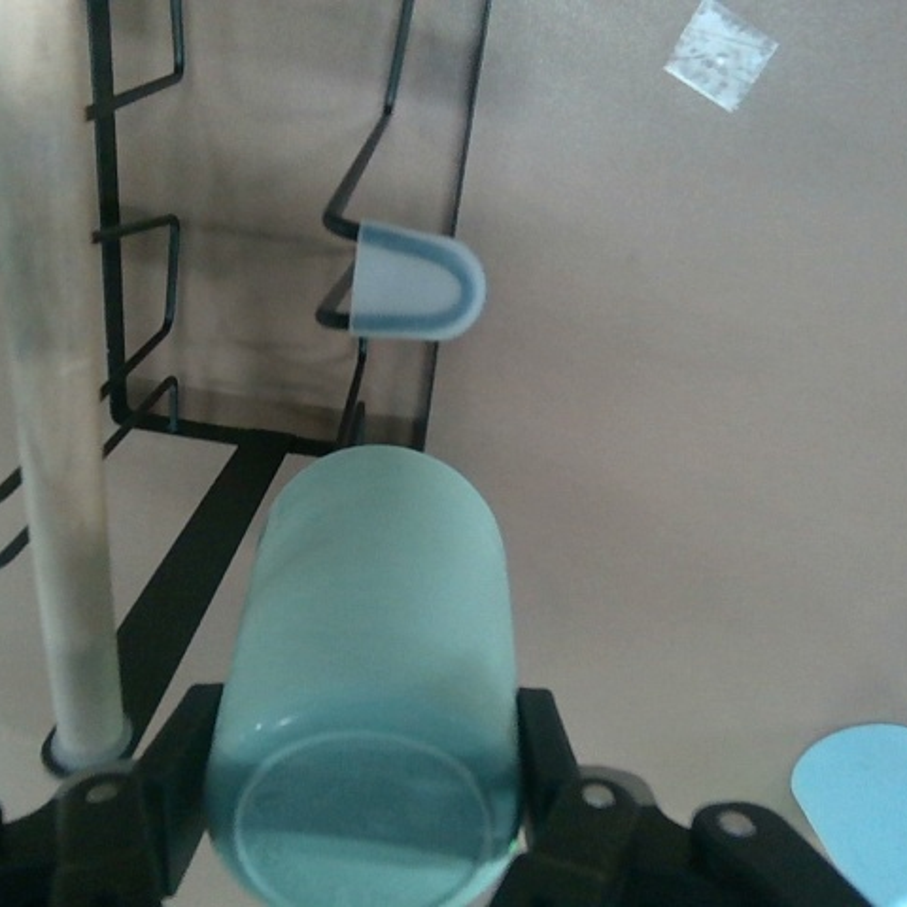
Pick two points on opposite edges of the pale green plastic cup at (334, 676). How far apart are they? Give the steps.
True size ≈ 5.7 cm
Edge pixels: (229, 676), (514, 676)
Size in the image = 514 − 229 = 285 px
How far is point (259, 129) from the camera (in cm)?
26.0
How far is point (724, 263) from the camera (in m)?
0.27
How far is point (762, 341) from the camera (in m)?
0.28
